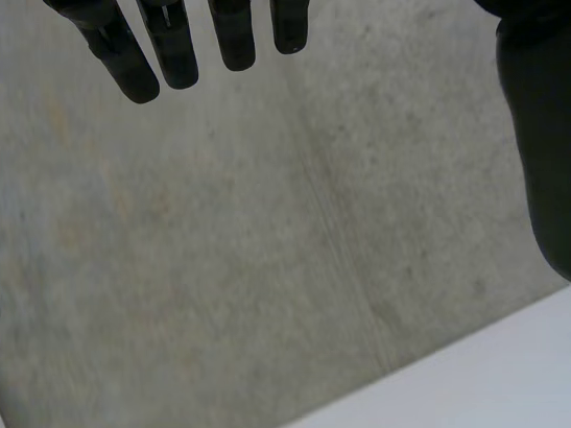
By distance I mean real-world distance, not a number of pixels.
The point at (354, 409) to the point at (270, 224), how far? 12.6 inches
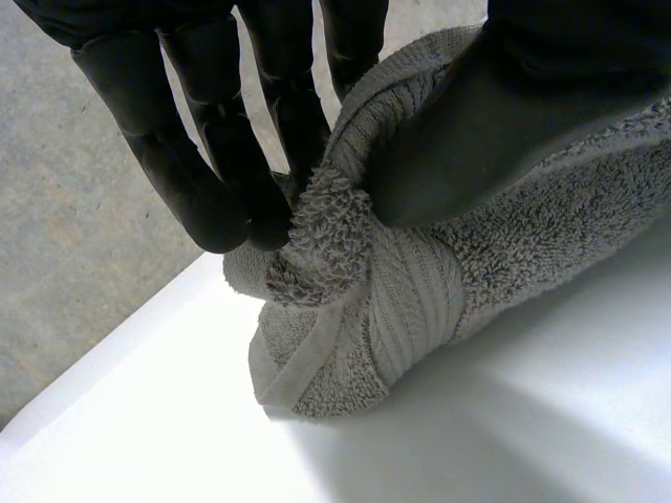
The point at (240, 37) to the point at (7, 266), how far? 18.5 inches
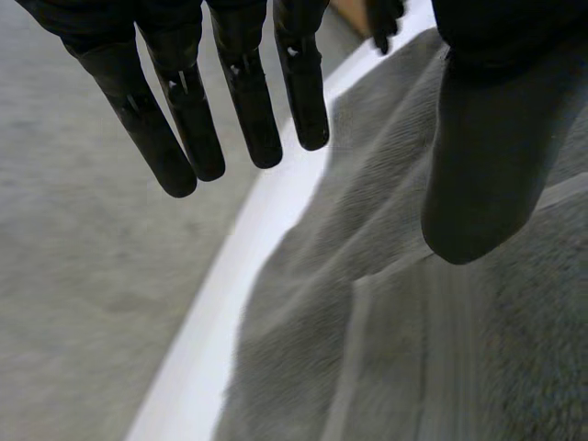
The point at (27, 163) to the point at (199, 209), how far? 11.5 inches
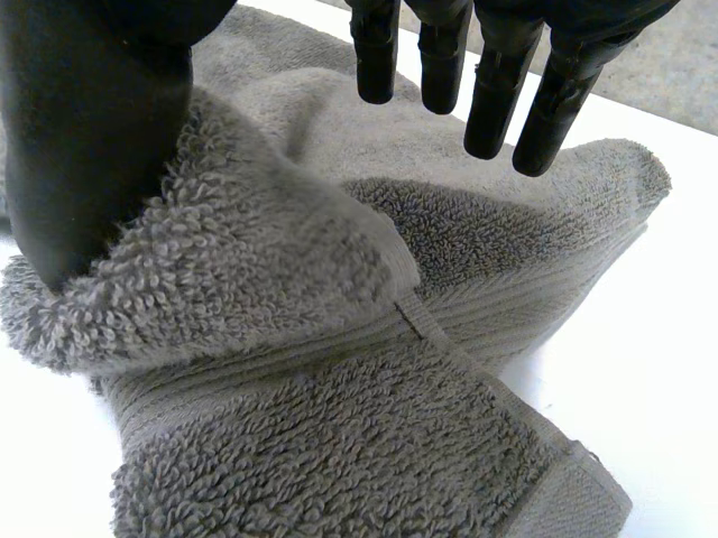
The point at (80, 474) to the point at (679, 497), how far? 11.9 inches
